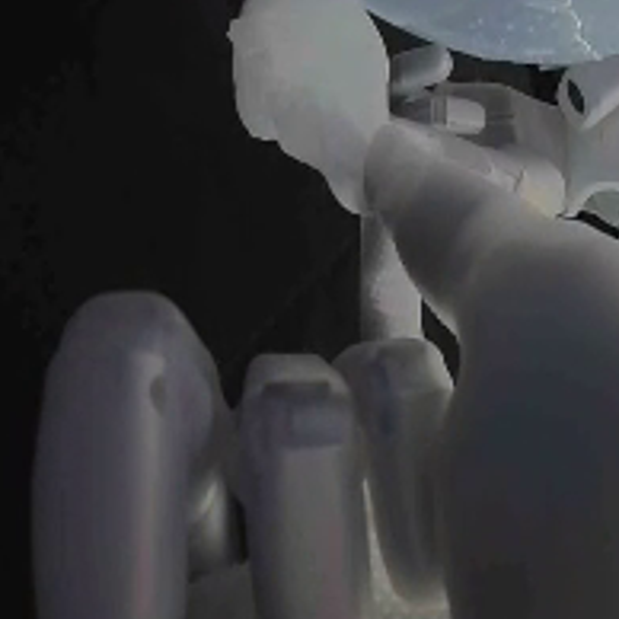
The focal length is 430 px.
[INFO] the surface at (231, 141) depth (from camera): 73.0 centimetres
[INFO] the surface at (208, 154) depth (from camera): 69.6 centimetres
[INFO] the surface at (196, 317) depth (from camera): 64.2 centimetres
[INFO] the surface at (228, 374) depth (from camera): 66.2 centimetres
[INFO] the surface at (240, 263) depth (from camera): 71.8 centimetres
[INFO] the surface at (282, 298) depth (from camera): 77.2 centimetres
